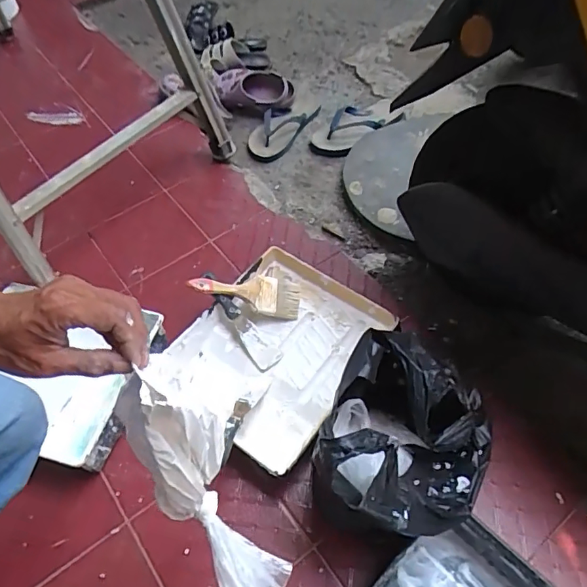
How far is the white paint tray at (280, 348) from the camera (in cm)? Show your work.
Edges: (361, 294), (243, 452)
Real size ≈ 35.0 cm
Apparent size = √((361 - 243)² + (452 - 294)²) = 197 px
Focal length ≈ 510 px
Distance = focal length · real size / apparent size = 510 · 35.0 / 197 = 90.6 cm
